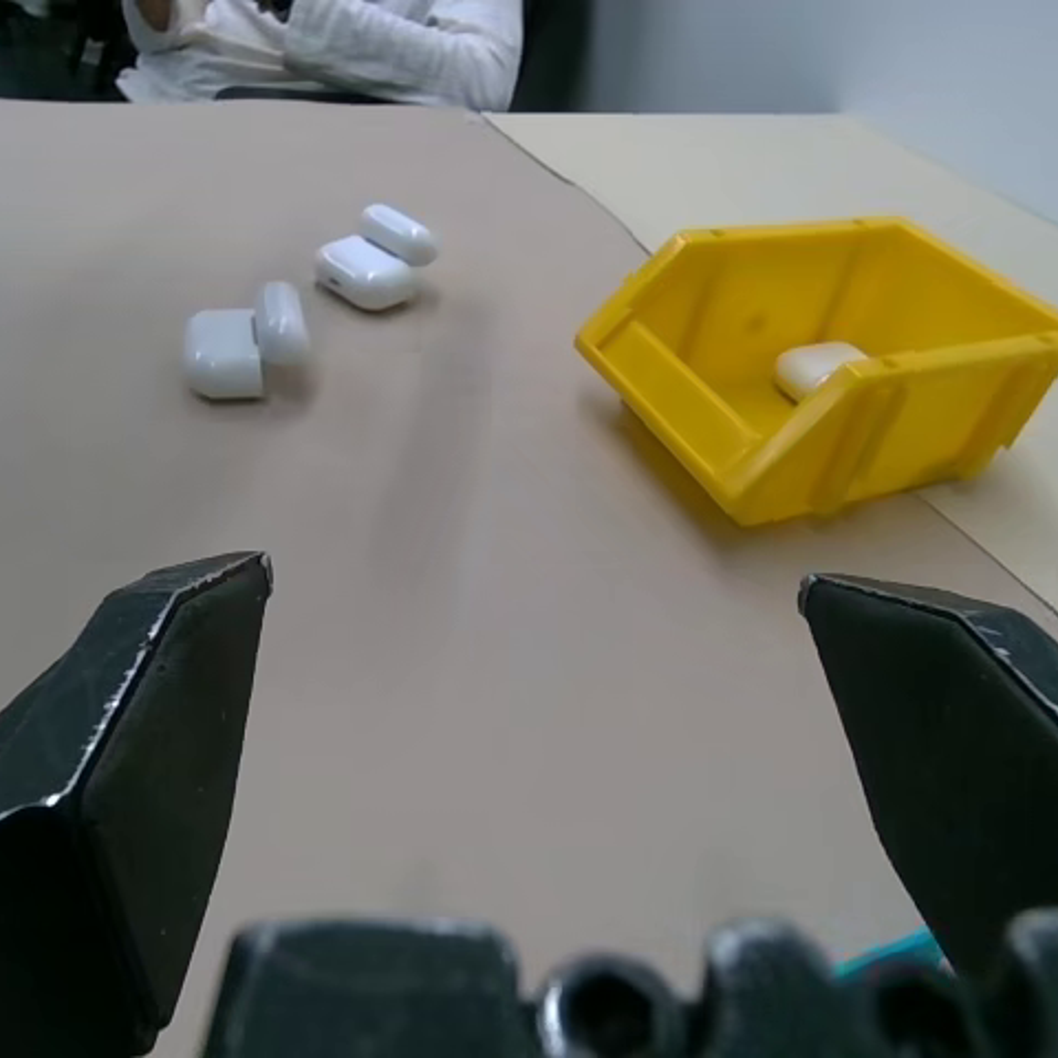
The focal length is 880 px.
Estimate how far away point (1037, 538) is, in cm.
35.3
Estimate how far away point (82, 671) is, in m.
0.066
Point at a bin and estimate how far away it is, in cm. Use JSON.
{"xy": [887, 406], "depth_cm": 31.0}
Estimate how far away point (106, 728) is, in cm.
6.1
